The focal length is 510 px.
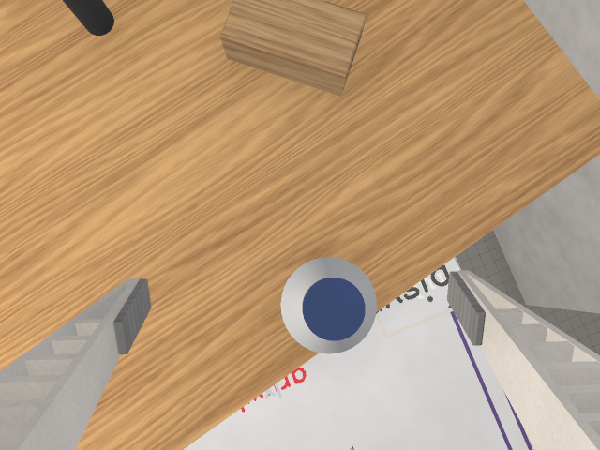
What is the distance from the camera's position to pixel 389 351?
361 mm

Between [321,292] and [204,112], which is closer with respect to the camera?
[321,292]

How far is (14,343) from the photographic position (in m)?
0.36

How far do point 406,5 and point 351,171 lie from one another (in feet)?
0.44

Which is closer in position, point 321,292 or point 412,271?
point 321,292

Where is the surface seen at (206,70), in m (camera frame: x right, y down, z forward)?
(-0.069, -0.114, 0.379)

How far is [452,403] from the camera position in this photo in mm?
358

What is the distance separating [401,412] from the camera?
14.04 inches

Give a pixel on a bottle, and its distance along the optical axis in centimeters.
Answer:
(328, 305), 24.5 centimeters

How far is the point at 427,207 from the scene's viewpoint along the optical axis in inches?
14.58

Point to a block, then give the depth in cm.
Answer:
[294, 39], 34.2 cm

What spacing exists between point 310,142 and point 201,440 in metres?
0.22

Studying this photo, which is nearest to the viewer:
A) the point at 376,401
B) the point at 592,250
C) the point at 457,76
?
the point at 376,401

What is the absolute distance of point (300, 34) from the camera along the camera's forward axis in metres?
0.34

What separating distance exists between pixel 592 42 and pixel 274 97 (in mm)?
473

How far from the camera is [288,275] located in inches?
14.34

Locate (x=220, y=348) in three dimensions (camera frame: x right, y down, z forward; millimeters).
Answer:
(-55, 86, 359)

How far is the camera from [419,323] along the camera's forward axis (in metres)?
0.36

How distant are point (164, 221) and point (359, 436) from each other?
0.20 meters
